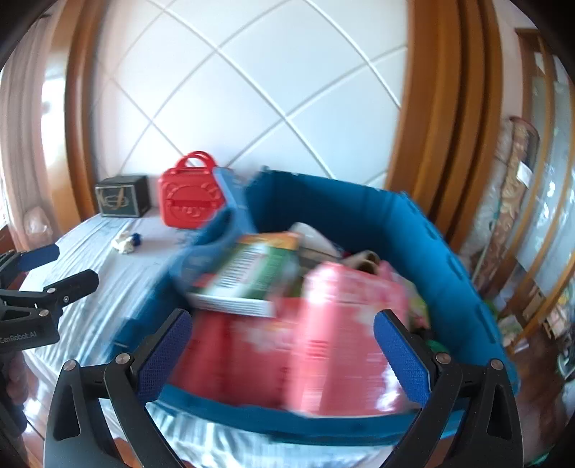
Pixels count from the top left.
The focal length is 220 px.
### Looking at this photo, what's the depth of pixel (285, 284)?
210 millimetres

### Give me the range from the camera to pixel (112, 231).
777 millimetres

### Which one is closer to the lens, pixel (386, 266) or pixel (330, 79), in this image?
pixel (386, 266)

